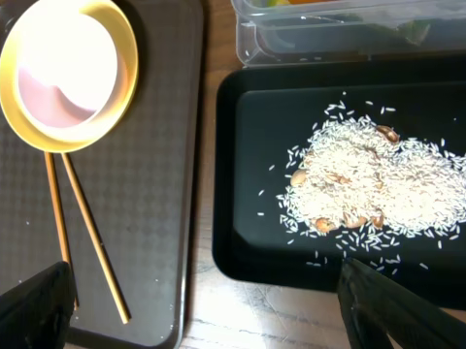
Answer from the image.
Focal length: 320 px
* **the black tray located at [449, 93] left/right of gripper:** right
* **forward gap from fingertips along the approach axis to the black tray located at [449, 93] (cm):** 19
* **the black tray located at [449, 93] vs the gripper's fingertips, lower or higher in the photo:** higher
